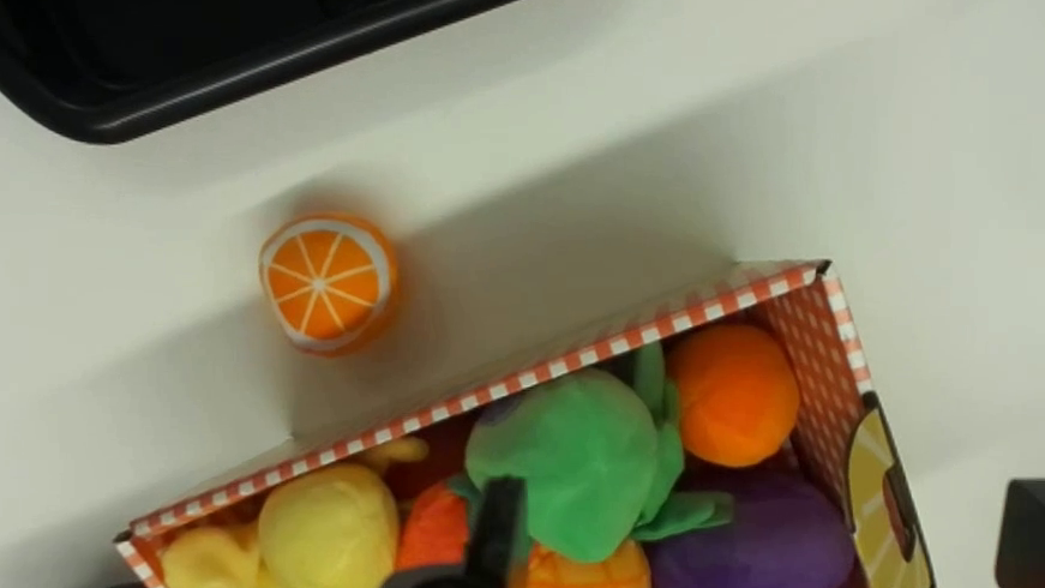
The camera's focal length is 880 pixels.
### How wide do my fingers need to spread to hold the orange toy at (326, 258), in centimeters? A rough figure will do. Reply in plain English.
Measured across, the orange toy at (326, 258) comes to 5 centimeters.

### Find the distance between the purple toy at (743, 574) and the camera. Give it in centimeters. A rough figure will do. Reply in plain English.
From the lens, the purple toy at (743, 574) is about 35 centimeters away.

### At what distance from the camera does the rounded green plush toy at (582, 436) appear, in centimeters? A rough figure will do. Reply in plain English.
The rounded green plush toy at (582, 436) lies at roughly 29 centimeters from the camera.

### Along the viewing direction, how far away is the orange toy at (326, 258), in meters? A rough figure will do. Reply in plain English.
The distance from the camera to the orange toy at (326, 258) is 0.33 meters.

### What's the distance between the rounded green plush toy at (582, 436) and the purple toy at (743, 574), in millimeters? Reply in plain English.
In the real scene, the rounded green plush toy at (582, 436) and the purple toy at (743, 574) are separated by 103 millimeters, point to point.

